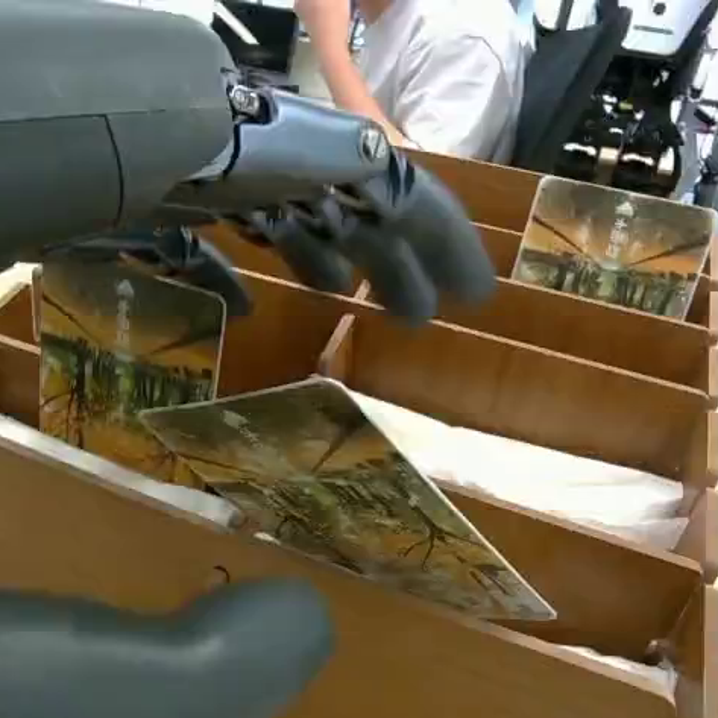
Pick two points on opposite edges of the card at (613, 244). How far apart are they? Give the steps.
Physical size ≈ 5.2 cm
Edges: (527, 224), (701, 266)
Apparent size = √((701 − 527)² + (266 − 224)²) = 179 px
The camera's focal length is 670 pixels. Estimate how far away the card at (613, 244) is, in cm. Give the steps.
Distance from the camera = focal length × physical size ÷ apparent size = 670 × 5.2 ÷ 179 = 19.5 cm
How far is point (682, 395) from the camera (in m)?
0.167
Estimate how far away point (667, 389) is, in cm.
16.7
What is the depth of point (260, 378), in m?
0.205
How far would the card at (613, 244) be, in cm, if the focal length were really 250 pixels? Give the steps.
Distance from the camera = focal length × physical size ÷ apparent size = 250 × 5.2 ÷ 179 = 7.3 cm
